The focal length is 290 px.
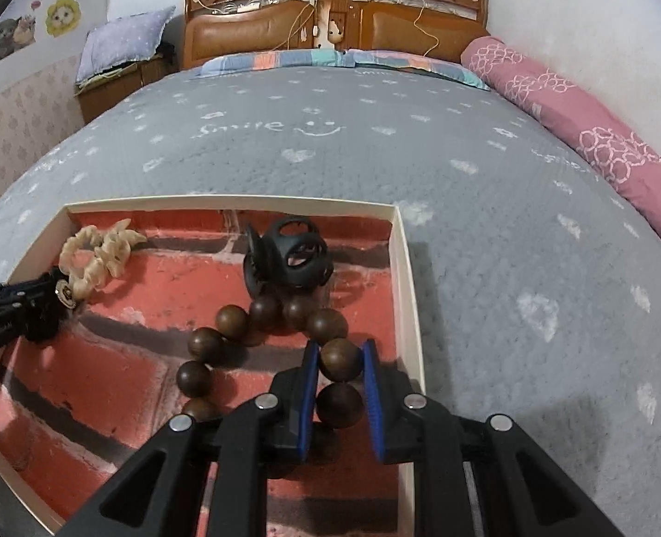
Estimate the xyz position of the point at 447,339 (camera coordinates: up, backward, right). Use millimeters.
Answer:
(-41, -153, 68)

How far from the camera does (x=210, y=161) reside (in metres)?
0.308

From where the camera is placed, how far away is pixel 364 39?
45.20 inches

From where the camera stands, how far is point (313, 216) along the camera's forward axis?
196 mm

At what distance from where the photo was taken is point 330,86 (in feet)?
2.143

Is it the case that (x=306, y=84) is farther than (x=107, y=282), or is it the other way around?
(x=306, y=84)

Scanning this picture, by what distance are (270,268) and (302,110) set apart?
0.423 meters

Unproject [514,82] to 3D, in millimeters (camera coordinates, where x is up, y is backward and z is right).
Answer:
(731, -756, 703)

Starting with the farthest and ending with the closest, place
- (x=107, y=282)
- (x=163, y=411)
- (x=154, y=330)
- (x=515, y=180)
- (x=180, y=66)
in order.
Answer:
(x=180, y=66) > (x=515, y=180) > (x=107, y=282) > (x=154, y=330) > (x=163, y=411)

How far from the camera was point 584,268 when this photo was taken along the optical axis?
193 millimetres

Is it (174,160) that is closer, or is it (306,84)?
(174,160)

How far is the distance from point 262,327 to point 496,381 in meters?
0.135

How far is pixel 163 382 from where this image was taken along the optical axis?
0.128 m

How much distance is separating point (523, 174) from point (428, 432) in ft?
1.316

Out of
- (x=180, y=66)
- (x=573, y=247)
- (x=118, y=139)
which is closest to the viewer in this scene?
(x=573, y=247)

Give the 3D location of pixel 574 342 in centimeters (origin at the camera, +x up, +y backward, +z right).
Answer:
(-5.2, -14.3, 17.3)

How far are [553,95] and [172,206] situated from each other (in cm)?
110.0

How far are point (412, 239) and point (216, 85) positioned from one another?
0.887 meters

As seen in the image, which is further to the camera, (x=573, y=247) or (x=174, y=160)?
(x=174, y=160)

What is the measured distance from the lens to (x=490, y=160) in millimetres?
341

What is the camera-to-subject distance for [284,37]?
3.694 ft

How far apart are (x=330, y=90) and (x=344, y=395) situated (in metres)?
0.702

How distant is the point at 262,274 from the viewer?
152 millimetres
